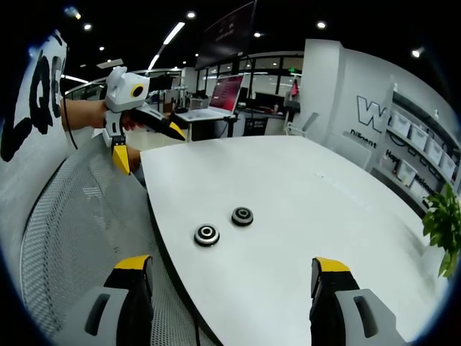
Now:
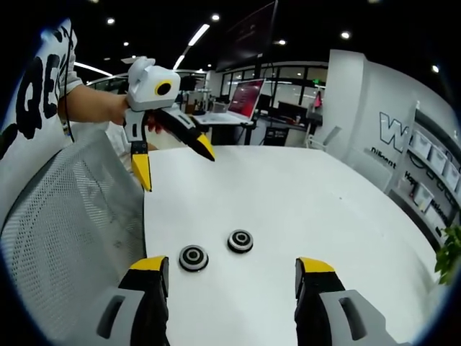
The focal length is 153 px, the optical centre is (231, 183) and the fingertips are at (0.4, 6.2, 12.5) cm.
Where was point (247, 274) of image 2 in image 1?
[253, 243]
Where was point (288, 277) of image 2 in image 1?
[290, 250]
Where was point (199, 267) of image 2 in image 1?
[213, 241]
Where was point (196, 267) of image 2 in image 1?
[210, 241]
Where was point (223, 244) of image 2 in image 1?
[228, 220]
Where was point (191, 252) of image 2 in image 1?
[205, 229]
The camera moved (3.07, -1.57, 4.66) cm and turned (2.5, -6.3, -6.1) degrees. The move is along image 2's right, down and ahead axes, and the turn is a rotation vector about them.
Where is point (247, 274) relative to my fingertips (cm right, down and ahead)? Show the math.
In image 1: (253, 243)
Lens distortion: too large to triangulate
Estimated depth ~ 20.4 cm
Right of the camera ~ 2.4 cm
Down from the camera ~ 13.9 cm
Offset = (right, down, depth) - fingertips = (2.4, 13.9, 20.4) - (0.4, 6.2, 12.5) = (2.0, 7.7, 7.9) cm
If I closed now, would that point be between the fingertips? no
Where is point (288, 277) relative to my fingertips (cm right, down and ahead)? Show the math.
In image 1: (290, 250)
Lens distortion: too large to triangulate
Estimated depth ~ 20.5 cm
Right of the camera ~ 9.3 cm
Down from the camera ~ 15.3 cm
Offset = (right, down, depth) - fingertips = (9.3, 15.3, 20.5) - (0.4, 6.2, 12.5) = (8.9, 9.1, 8.0) cm
If I closed now, would that point be between the fingertips? no
